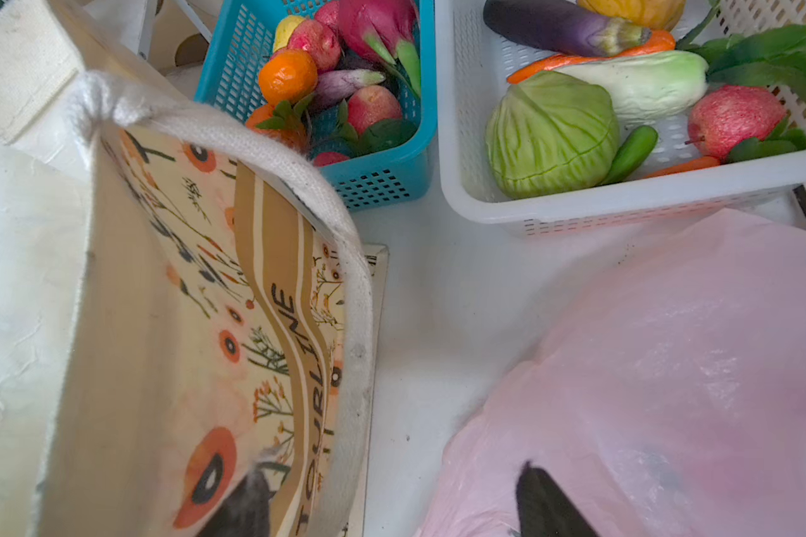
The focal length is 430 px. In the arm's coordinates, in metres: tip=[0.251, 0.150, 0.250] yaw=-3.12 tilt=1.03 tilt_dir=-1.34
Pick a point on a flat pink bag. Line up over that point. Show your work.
Flat pink bag: pixel (758, 375)
Where the gripper would land: (510, 508)
Error right in the image ≈ 0.143 m
Error up in the image ≈ 0.054 m
Image right, in the arm's axes = (cos(yaw), sin(yaw)) = (cos(-3.12), sin(-3.12)) = (-1.000, -0.022)
Image up, in the arm's axes = (-sin(yaw), cos(yaw)) = (0.022, -1.000)
Move = error right × image right + error up × image up = 0.143 × (-1.000, -0.022) + 0.054 × (0.022, -1.000) = (-0.142, -0.057) m
Target = tip + move = (0.251, 0.150) + (-0.142, -0.057) = (0.109, 0.093) m
Distance to move = √((-0.142)² + (-0.057)²) = 0.153 m
Lined up to begin with (within 0.02 m)? 0.153 ≥ 0.02, so no
